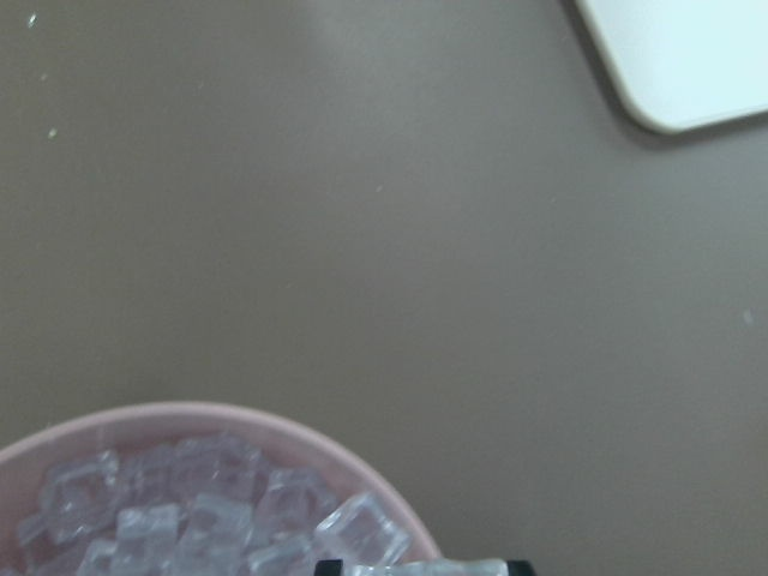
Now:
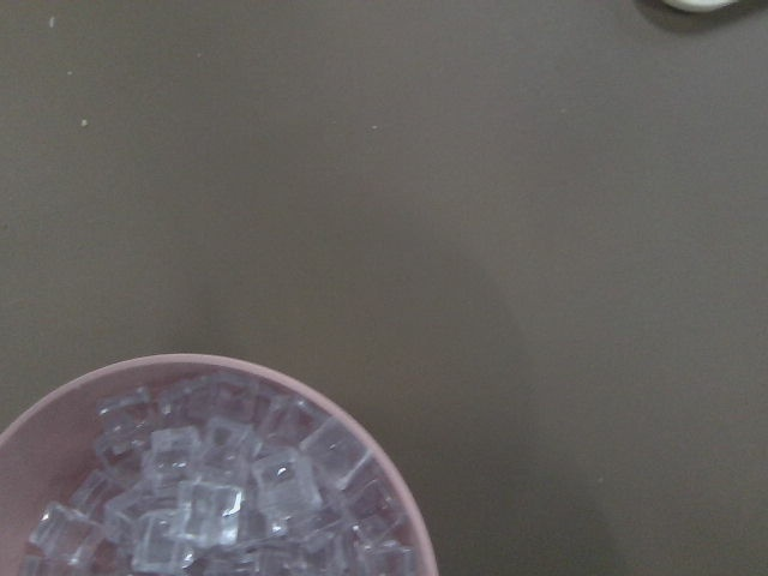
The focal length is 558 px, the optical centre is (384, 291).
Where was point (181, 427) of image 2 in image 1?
[157, 507]
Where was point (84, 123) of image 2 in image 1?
[52, 133]
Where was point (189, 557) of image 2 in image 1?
out of view
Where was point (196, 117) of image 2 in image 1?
[187, 149]
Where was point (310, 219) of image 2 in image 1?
[304, 275]
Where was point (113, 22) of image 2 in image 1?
[104, 36]
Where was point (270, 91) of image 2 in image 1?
[273, 138]
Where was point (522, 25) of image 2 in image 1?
[523, 123]
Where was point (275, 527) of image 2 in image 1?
out of view
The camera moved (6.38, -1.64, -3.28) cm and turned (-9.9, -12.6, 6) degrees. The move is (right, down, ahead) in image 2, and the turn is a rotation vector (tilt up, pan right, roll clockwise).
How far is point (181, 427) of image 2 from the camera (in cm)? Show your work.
In image 1: (157, 507)
Lens distortion: small
Without the rotation = (157, 507) rotated by (9.9, 12.6, -6) degrees = (314, 407)
Disparity in x = 314 - 181 = 133 px
Pixels from centre = 314 - 384 = -70 px
Depth = (focal length * move right - pixels from centre * move ahead) / disparity = (558 * 6.38 - (-70) * (-3.28)) / 133 = (3560.04 - 229.6) / 133 = 3330.44 / 133 = 25.0 cm
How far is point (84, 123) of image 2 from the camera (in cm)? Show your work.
In image 1: (52, 133)
Lens distortion: small
Without the rotation = (52, 133) rotated by (9.9, 12.6, -6) degrees = (169, 74)
Disparity in x = 169 - 84 = 85 px
Pixels from centre = 169 - 384 = -215 px
Depth = (focal length * move right - pixels from centre * move ahead) / disparity = (558 * 6.38 - (-215) * (-3.28)) / 85 = (3560.04 - 705.2) / 85 = 2854.84 / 85 = 33.6 cm
